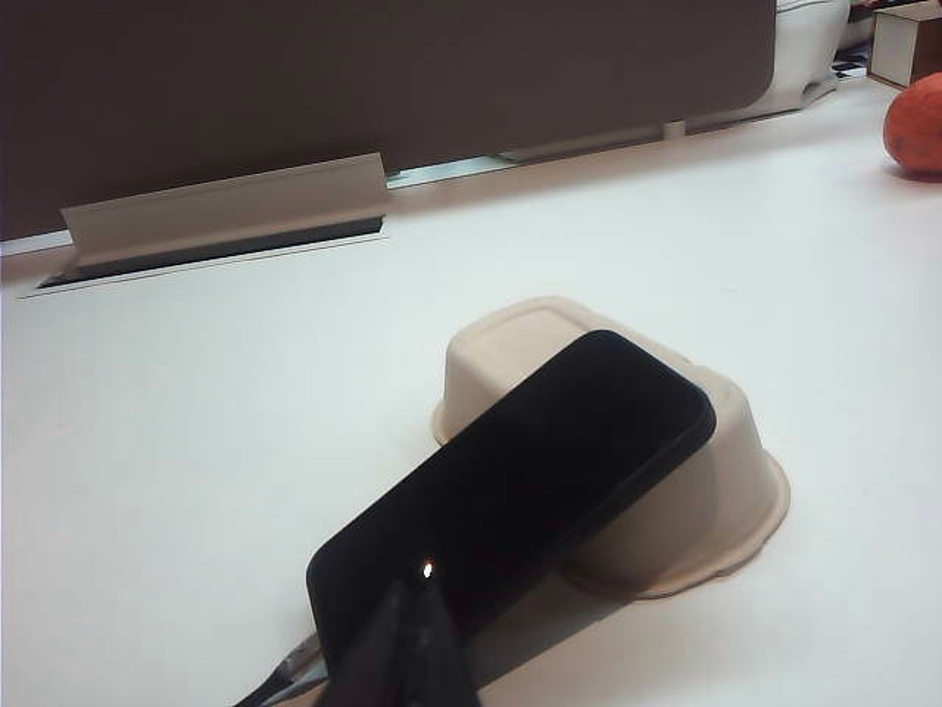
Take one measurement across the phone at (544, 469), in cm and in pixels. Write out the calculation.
Actual size: about 16.2 cm
Edge pixels: (324, 651), (669, 368)
Size in the image = sqrt((669 - 324)^2 + (651 - 368)^2) = 446 px
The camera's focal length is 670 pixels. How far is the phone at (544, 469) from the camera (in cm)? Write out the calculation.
Depth = focal length * actual size / size in the image = 670 * 16.2 / 446 = 24.3 cm
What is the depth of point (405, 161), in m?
0.756
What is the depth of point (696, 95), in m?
0.725
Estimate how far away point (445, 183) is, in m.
0.774
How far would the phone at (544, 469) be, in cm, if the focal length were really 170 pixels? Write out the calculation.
Depth = focal length * actual size / size in the image = 170 * 16.2 / 446 = 6.2 cm
